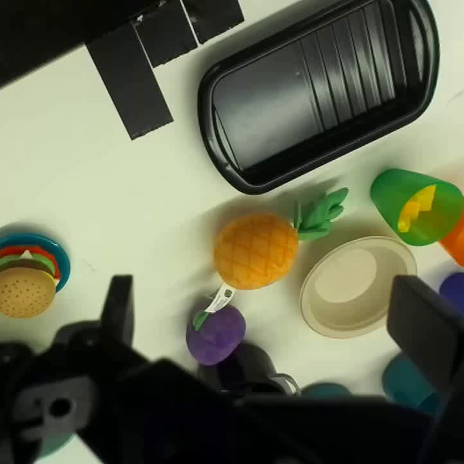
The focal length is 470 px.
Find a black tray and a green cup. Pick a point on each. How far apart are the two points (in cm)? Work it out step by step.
Black tray: at (323, 87), depth ~ 51.4 cm
Green cup: at (397, 184), depth ~ 54.3 cm
Difference across the image ~ 14.0 cm
Depth difference = 54.3 - 51.4 = 2.9 cm
Straight-line distance = sqrt(difference across the image**2 + depth difference**2) = sqrt(14.0**2 + 2.9**2) = 14.3 cm
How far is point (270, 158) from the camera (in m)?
0.55
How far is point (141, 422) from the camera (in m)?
0.09
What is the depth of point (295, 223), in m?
0.55
